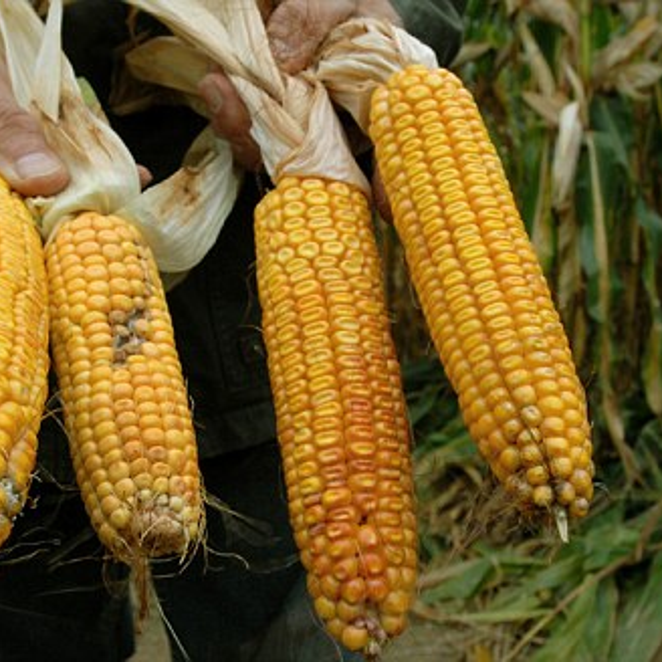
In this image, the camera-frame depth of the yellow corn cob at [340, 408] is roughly 78.9 centimeters.
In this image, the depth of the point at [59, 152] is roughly 87.2 centimeters.
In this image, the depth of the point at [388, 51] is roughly 88.9 centimeters.
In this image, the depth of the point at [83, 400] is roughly 78.0 centimeters.
